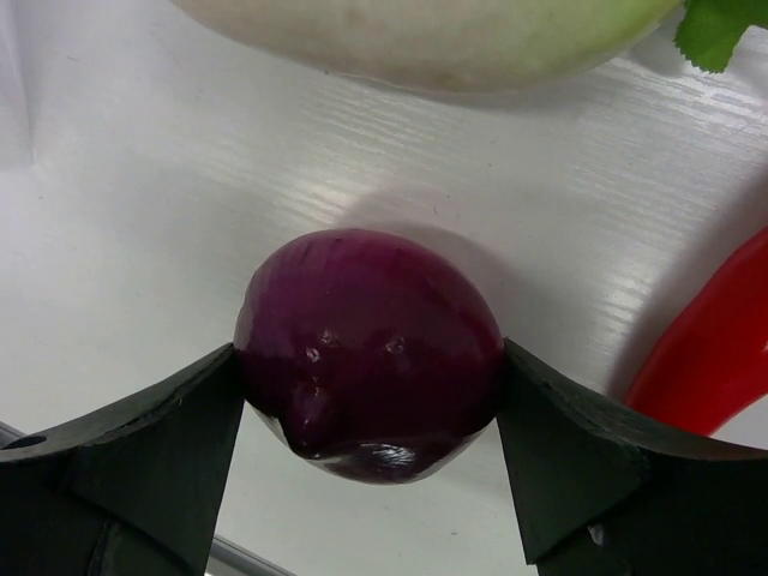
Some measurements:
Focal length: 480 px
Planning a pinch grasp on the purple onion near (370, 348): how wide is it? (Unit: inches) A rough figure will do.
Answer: Around 3 in
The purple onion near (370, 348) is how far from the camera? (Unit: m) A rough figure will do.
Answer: Around 0.11 m
